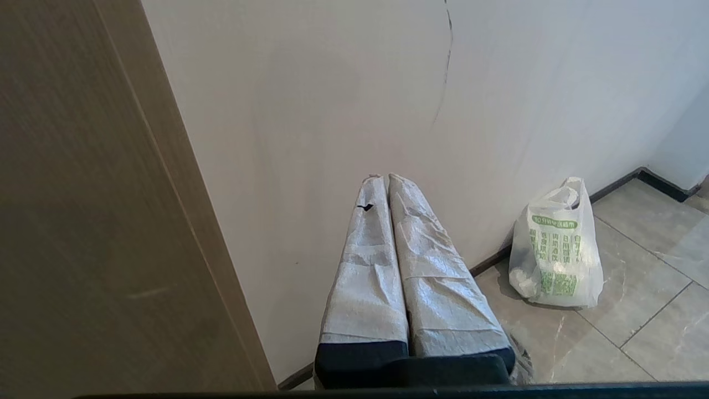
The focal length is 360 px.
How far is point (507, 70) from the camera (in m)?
0.576
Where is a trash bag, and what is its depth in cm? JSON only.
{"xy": [556, 246], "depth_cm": 97.9}
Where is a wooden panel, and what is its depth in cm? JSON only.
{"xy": [83, 194], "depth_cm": 17.3}
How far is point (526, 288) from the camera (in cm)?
101.2
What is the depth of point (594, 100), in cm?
82.1
